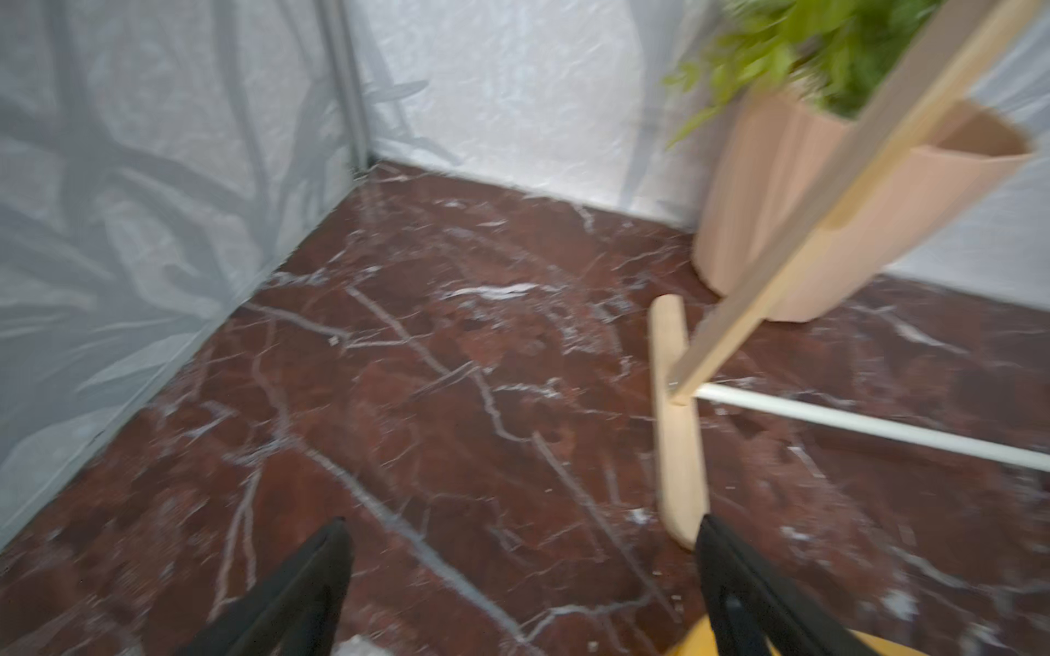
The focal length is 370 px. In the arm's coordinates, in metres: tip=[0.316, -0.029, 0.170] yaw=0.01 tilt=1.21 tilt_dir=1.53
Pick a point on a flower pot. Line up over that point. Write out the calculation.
Flower pot: at (785, 138)
Spot straight below the gripper: (489, 616)
Gap right in the picture ≈ 0.205 m
Gap up in the picture ≈ 0.265 m
Picture right, in the arm's axes = (cos(yaw), sin(yaw)) = (cos(0.01), sin(0.01)) = (1.000, 0.010)
Picture up, in the arm's axes = (-sin(yaw), cos(yaw)) = (-0.010, 1.000)
Move = gap right × picture right + gap up × picture up = 0.205 × (1.000, 0.010) + 0.265 × (-0.010, 1.000) = (0.202, 0.267) m
Goal = tip + move = (0.316, -0.029) + (0.202, 0.267) = (0.518, 0.238) m
Length of the move = √(0.202² + 0.267²) = 0.335 m
Lined up already (within 0.02 m)? 0.335 ≥ 0.02, so no
